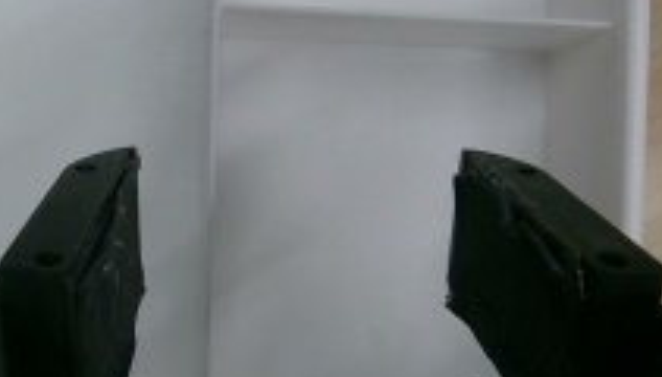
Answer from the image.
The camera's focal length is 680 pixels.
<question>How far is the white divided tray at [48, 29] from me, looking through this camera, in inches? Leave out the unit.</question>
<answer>5.4</answer>
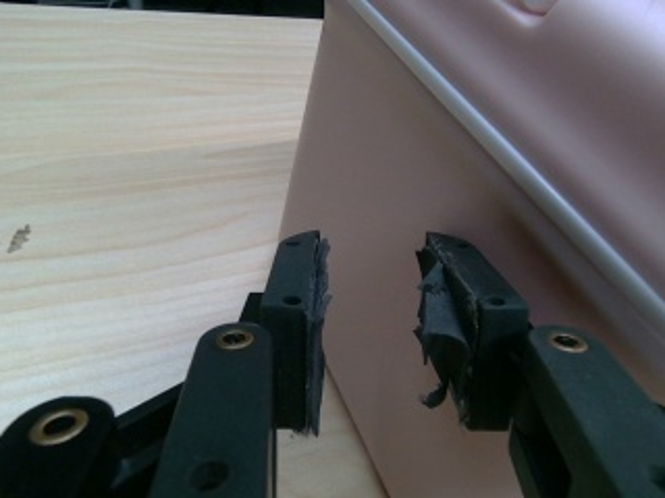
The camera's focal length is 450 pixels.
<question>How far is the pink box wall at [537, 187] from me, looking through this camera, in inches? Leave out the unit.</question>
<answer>3.3</answer>
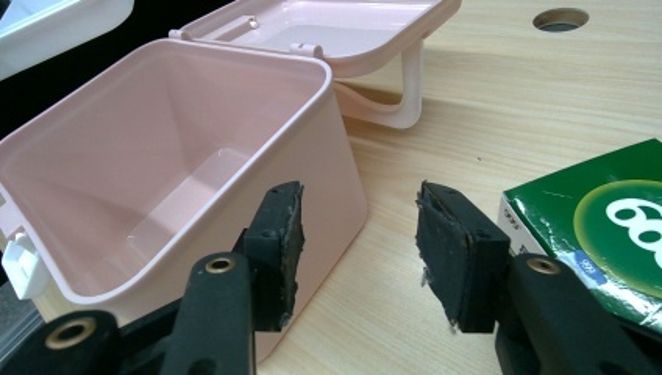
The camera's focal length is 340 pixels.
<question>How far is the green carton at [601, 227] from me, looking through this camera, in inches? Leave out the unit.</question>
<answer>5.4</answer>
